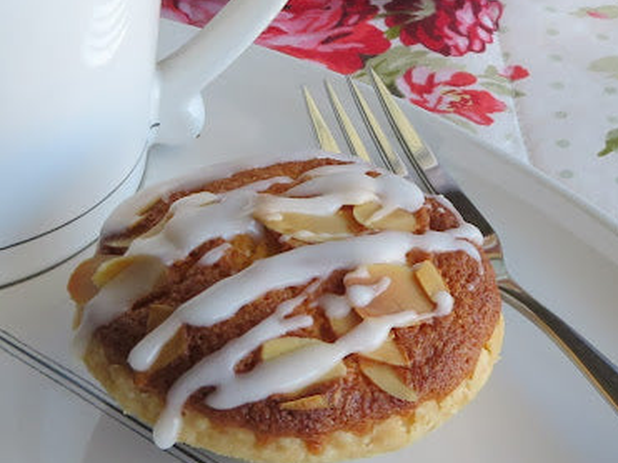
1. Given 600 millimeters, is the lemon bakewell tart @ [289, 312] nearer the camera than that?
yes
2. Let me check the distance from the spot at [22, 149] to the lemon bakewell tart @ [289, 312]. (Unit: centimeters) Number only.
6.7
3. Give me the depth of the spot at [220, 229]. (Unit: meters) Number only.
0.409
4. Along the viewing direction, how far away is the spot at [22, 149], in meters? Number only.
0.421
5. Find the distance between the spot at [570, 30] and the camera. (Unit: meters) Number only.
0.573
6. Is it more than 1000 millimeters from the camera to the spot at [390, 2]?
no
